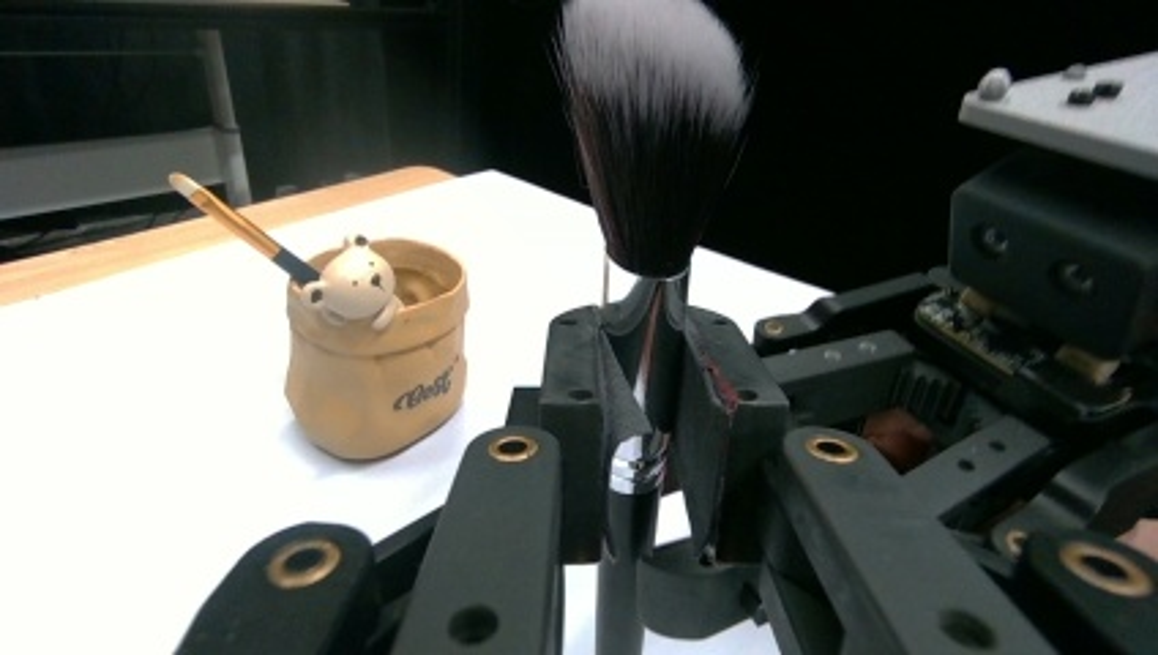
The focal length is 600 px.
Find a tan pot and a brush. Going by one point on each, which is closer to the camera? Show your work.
Tan pot: pixel (375, 380), depth ≈ 24.6 cm
Brush: pixel (648, 61), depth ≈ 6.5 cm
Depths: 6.5 < 24.6
Closer to the camera: brush
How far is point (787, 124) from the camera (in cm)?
92.6
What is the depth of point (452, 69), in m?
1.326
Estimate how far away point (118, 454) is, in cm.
25.8
